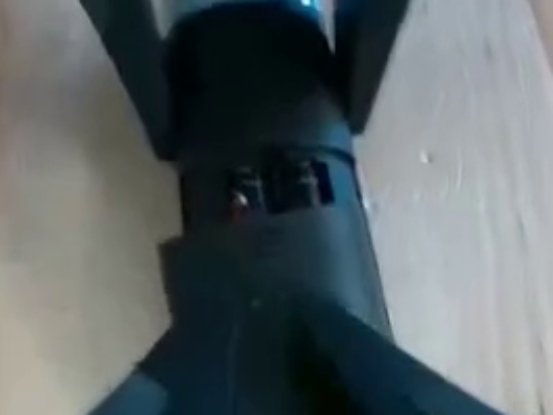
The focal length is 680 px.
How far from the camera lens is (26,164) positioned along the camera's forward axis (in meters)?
0.17

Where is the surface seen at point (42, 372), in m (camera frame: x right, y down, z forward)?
(-0.050, 0.036, 0.142)

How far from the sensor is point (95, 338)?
147mm

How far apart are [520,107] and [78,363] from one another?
0.13 metres

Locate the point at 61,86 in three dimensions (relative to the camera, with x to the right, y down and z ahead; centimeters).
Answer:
(-5.8, -3.2, 17.7)

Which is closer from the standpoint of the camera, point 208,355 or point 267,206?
point 208,355

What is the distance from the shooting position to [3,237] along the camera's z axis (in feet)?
0.51

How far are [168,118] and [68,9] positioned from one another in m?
0.06

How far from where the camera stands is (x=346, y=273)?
0.441 ft

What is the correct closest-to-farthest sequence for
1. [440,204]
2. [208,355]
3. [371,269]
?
[208,355] → [371,269] → [440,204]

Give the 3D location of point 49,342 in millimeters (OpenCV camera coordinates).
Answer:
(-50, 30, 145)

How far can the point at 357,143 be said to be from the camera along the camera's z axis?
0.17m

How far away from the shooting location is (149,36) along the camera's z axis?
14.7 centimetres

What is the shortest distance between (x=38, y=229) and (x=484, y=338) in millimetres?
105

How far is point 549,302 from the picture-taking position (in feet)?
0.52

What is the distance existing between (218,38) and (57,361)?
84mm

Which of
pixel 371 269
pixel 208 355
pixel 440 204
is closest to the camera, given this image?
pixel 208 355

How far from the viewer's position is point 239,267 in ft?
0.44

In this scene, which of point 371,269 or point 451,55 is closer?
point 371,269

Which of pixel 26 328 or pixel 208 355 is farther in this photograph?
pixel 26 328

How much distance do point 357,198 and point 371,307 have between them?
2.6 cm

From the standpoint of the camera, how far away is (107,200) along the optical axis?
16.3cm

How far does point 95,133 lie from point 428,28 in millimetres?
97
